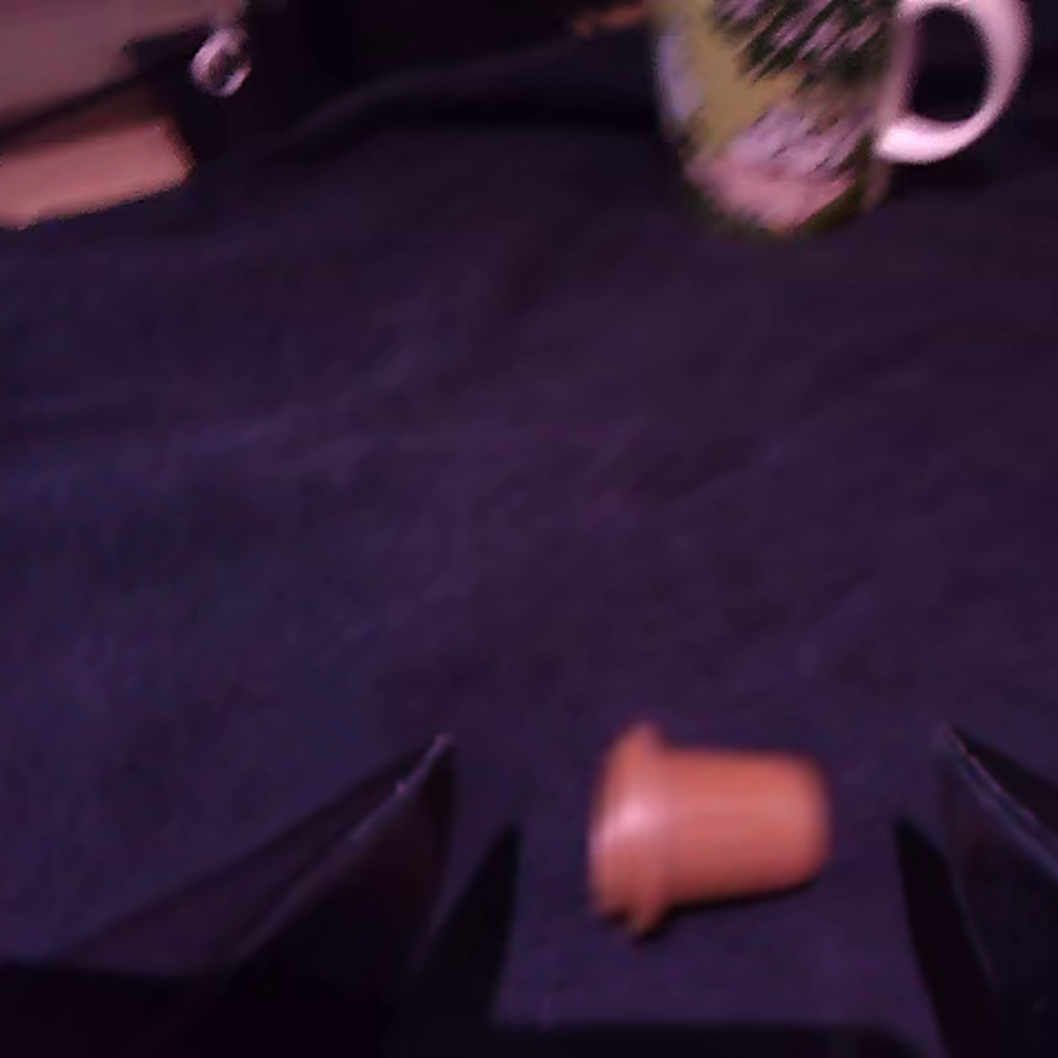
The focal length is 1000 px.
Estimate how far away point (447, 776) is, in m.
0.127
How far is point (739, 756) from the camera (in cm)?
16.8
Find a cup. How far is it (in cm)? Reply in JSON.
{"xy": [787, 114], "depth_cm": 28.6}
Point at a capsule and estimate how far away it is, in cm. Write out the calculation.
Location: (710, 830)
Edges: (591, 819), (821, 869)
Apparent size = √((821 - 591)² + (869 - 819)²) = 235 px
Real size ≈ 3.8 cm
Distance = focal length × real size / apparent size = 1000 × 3.8 / 235 = 16.2 cm
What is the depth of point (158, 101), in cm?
42.9
